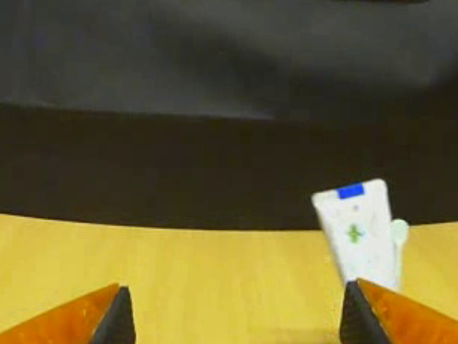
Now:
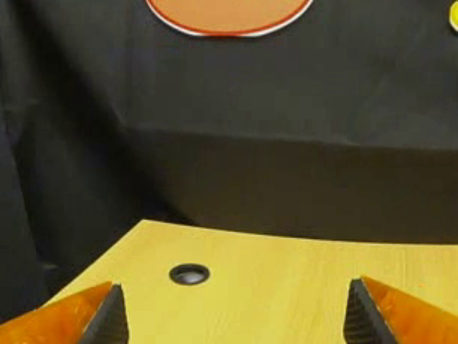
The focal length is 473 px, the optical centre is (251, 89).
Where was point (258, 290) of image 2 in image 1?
out of view
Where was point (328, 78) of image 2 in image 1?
[22, 36]
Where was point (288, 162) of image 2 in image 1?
out of view
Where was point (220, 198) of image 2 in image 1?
out of view
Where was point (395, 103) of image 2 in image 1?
[89, 61]
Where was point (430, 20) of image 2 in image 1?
out of view
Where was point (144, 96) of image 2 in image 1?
out of view
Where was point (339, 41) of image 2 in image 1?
out of view
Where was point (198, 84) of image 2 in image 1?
out of view
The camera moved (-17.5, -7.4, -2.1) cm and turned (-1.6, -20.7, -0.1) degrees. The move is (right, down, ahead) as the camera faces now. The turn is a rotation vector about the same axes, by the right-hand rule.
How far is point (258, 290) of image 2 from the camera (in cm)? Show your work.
In image 1: out of view, so can't triangulate
Depth by eye ≈ 49.3 cm
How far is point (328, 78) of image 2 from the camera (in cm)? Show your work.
In image 1: (22, 36)
Lens distortion: too large to triangulate
Depth by eye ≈ 61.0 cm
